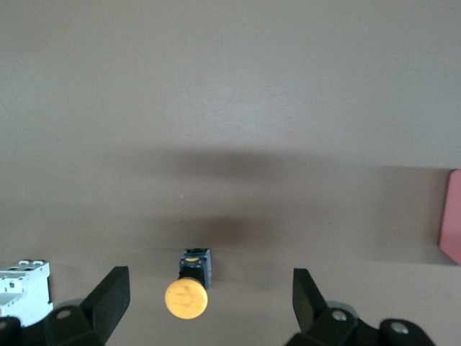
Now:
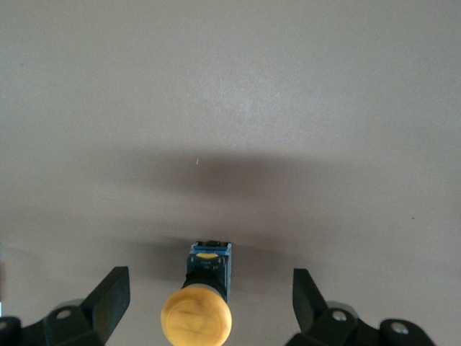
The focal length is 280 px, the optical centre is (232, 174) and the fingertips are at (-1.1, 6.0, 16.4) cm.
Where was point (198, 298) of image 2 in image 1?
[186, 285]
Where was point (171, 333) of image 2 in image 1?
[172, 307]
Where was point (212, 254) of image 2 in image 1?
[195, 257]
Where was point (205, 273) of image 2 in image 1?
[191, 271]
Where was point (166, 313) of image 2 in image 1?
[168, 295]
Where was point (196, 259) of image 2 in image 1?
[185, 262]
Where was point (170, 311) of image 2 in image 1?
[170, 294]
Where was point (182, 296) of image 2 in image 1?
[176, 285]
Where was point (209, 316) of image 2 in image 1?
[193, 295]
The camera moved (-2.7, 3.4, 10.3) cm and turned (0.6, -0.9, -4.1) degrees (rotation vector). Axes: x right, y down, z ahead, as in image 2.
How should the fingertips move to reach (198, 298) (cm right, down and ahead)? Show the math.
Match in image 1: (186, 285)
Lens distortion: small
With the camera's turn undone = (186, 285) rotated by (-0.6, 0.9, 4.1) degrees = (182, 285)
Shift in x = 182 - 198 = -16 px
Pixels from centre = 182 - 232 = -50 px
Depth = (focal length * move right - pixels from centre * move ahead) / shift = (280 * (-2.7) - (-50) * 10.3) / (-16) = (-756 - (-515)) / (-16) = -241 / (-16) = 15.1 cm
Right of the camera = (x - centre x) * depth / focal length = (198 - 232) * 15.1 / 280 = -1.8 cm
Down from the camera = (y - centre y) * depth / focal length = (298 - 174) * 15.1 / 280 = 6.7 cm
Offset = (right, down, depth) - fingertips = (-1.8, 6.7, 15.1) - (-1.1, 6.0, 16.4) = (-0.7, 0.7, -1.3) cm
If I closed now, would that point be between the fingertips? yes
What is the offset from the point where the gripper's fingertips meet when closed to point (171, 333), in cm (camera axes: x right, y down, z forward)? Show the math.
Match in image 1: (172, 307)
Lens distortion: small
With the camera's turn undone = (172, 307) rotated by (-0.6, 0.9, 4.1) degrees = (167, 306)
Shift in y = 306 - 333 = -27 px
Pixels from centre = 306 - 174 = 132 px
Depth = (focal length * move down - pixels from centre * move ahead) / shift = (280 * 3.4 - 132 * 10.3) / (-27) = (952 - 1359.6) / (-27) = -407.6 / (-27) = 15.1 cm
Right of the camera = (x - centre x) * depth / focal length = (171 - 232) * 15.1 / 280 = -3.3 cm
Down from the camera = (y - centre y) * depth / focal length = (333 - 174) * 15.1 / 280 = 8.6 cm
Offset = (right, down, depth) - fingertips = (-3.3, 8.6, 15.1) - (-1.1, 6.0, 16.4) = (-2.2, 2.6, -1.3) cm
If I closed now, would that point be between the fingertips? no
